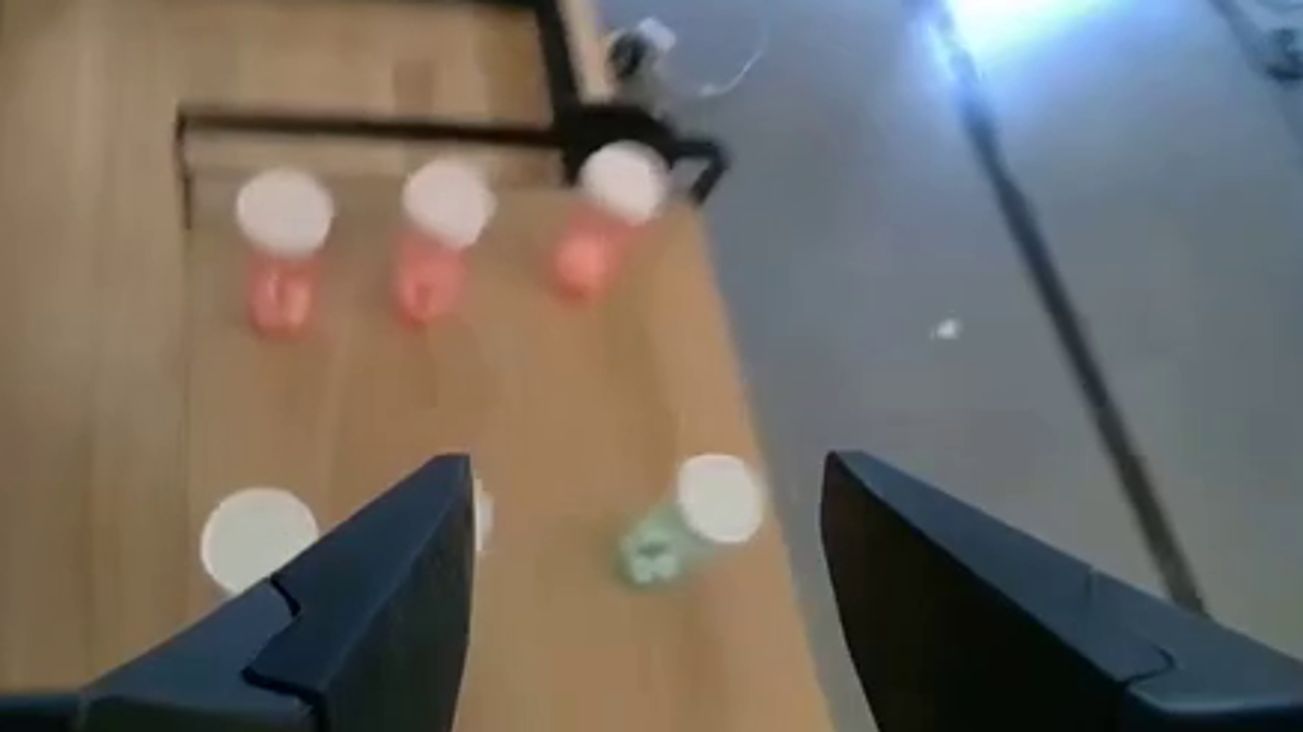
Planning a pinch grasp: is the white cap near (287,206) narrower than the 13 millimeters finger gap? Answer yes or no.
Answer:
No.
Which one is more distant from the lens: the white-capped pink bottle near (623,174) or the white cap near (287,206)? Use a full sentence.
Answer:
For the white-capped pink bottle near (623,174) versus the white cap near (287,206), the deeper object is the white-capped pink bottle.
